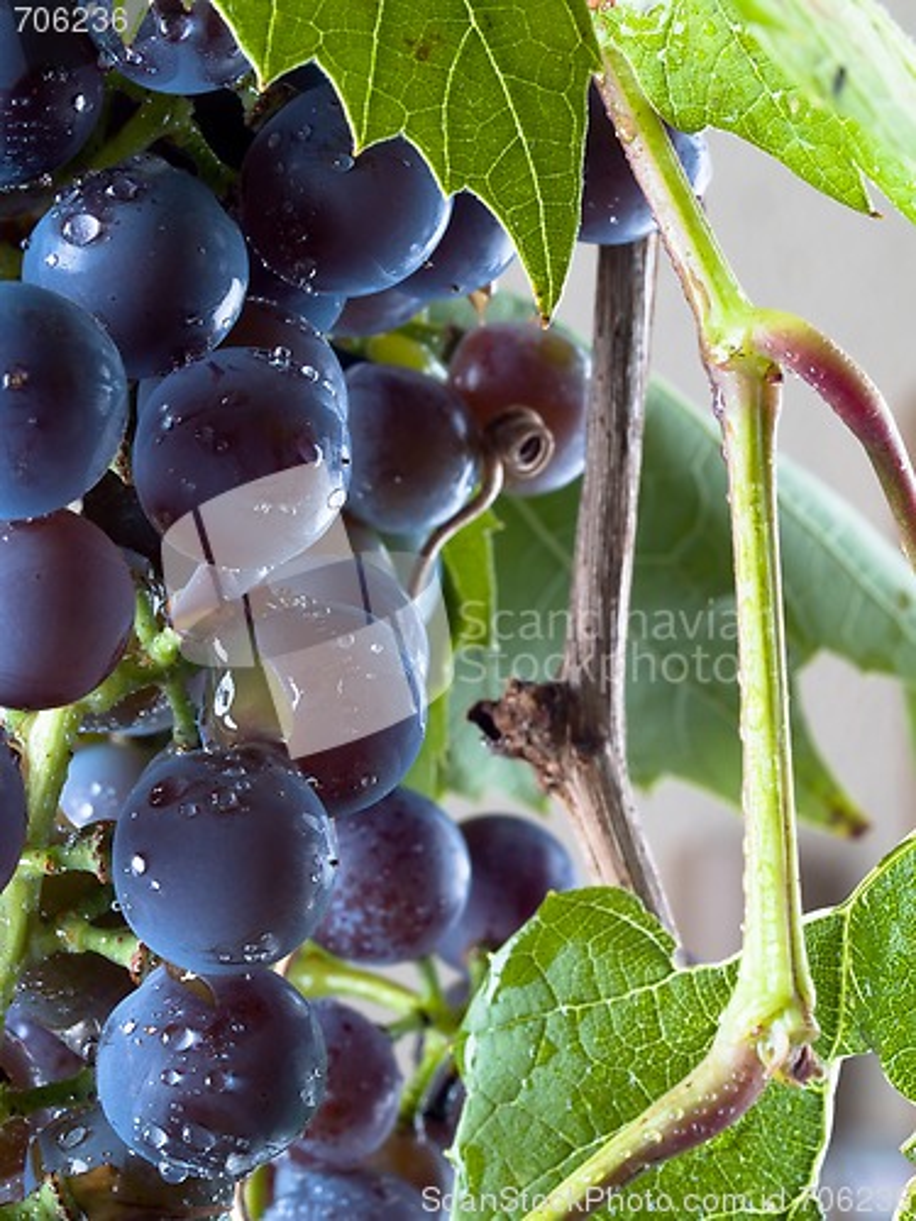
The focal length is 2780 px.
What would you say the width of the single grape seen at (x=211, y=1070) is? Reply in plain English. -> Around 16 millimeters, I'd say.
